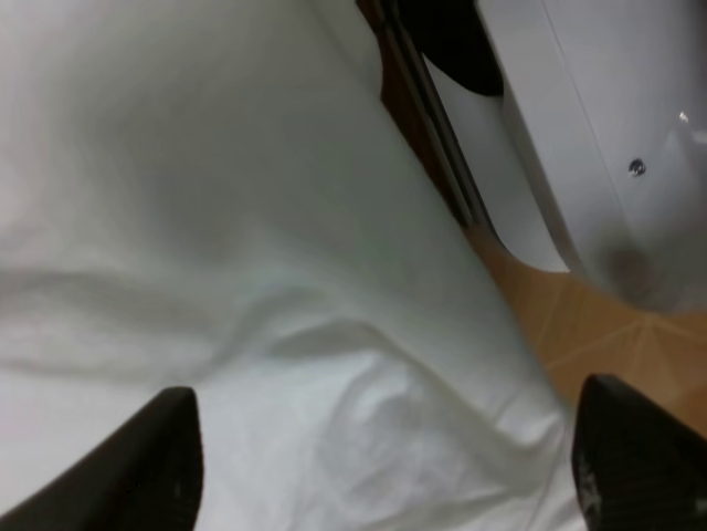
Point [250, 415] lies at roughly 8.3 in from the camera.
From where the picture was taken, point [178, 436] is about 3.9 in away.
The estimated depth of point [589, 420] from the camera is 4.0 in.
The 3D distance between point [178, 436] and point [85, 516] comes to 1.0 in.
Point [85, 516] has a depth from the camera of 2.9 in.
